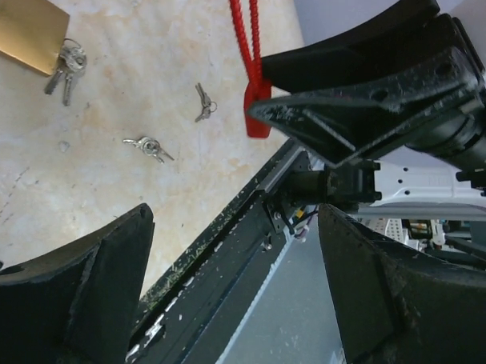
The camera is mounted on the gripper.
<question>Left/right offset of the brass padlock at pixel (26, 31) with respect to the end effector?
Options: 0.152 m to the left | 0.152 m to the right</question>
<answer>0.152 m to the left</answer>
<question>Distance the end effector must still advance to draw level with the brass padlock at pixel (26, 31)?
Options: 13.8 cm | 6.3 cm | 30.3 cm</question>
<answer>13.8 cm</answer>
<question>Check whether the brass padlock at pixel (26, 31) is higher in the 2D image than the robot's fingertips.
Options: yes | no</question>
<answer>yes</answer>
